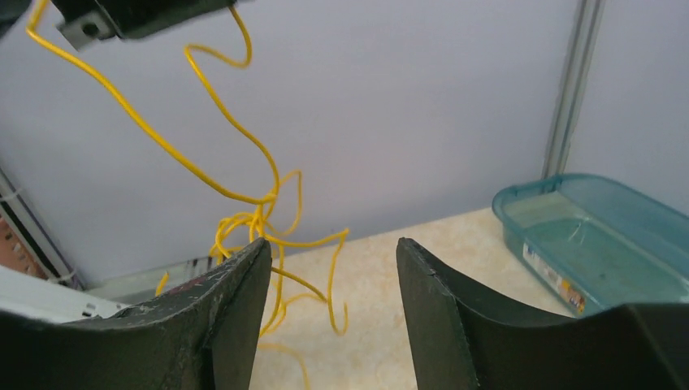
Give an estimate of the distance between the surface at 409,273 and the surface at 569,23. Report lengths in centimeters. No need to be exact. Say it as you would aloud.
Answer:
seventy-four centimetres
From this vantage point, how far off is the surface at 569,23 (centimeters)? No need to be exact. Say it as you would aloud.
Answer:
sixty-five centimetres
What's the camera's distance to the surface at 289,39 (centimeters)? No need to be exact. Say it as you would aloud.
Answer:
fifty-five centimetres
What's farther from the viewpoint: the surface at 121,221 or the surface at 409,273?
Answer:
the surface at 121,221
Judging from the image, how far is the surface at 223,66 from the surface at 308,348 (centimeters)? No need to be exact. Say it as you would aloud.
Answer:
forty-five centimetres
How far into the scene is the surface at 380,309, counting from the camera (centimeters)? No need to be exact. Say it as you would aloud.
Answer:
fifty-six centimetres
the depth at the surface at 308,348 (centimeters)? No need to be exact. Say it as you would aloud.
Answer:
fifty-one centimetres
